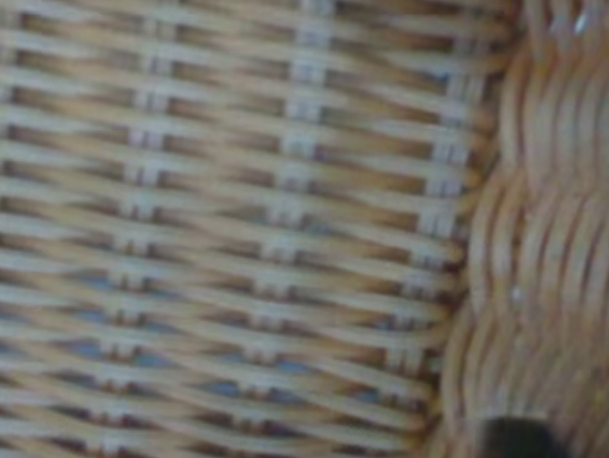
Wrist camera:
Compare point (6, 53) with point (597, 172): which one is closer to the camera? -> Point (597, 172).
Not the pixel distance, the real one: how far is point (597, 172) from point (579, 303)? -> About 1.6 centimeters.
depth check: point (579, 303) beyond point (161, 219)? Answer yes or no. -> No.
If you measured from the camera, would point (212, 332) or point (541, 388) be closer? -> Point (541, 388).
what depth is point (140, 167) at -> About 16.8 centimeters.
